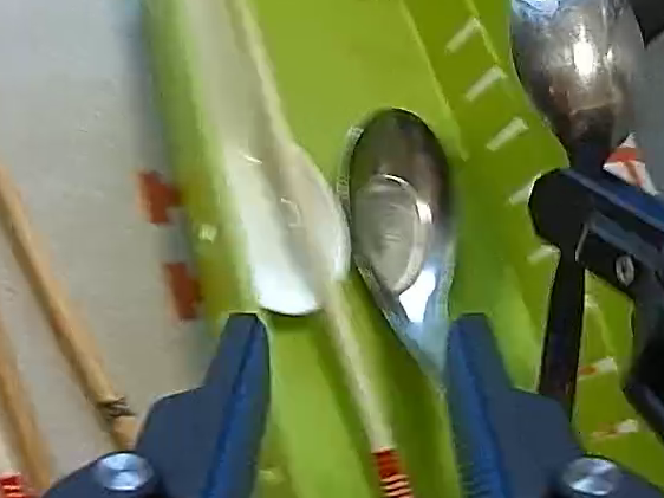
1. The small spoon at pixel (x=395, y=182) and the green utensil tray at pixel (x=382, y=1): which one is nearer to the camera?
The small spoon
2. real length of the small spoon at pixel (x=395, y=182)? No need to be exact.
8 cm
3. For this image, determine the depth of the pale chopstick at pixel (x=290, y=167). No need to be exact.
21 cm
